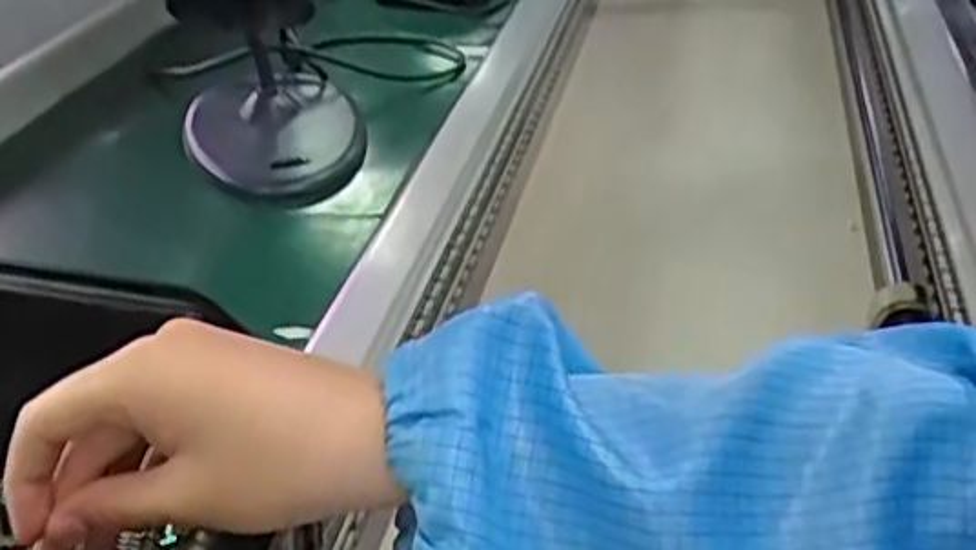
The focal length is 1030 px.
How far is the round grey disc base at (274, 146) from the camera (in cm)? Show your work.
Opposite edges: (182, 138), (366, 138)
True size ≈ 12.6 cm
Apparent size = 366 − 182 = 184 px
Distance = focal length × true size / apparent size = 1030 × 12.6 / 184 = 70.5 cm
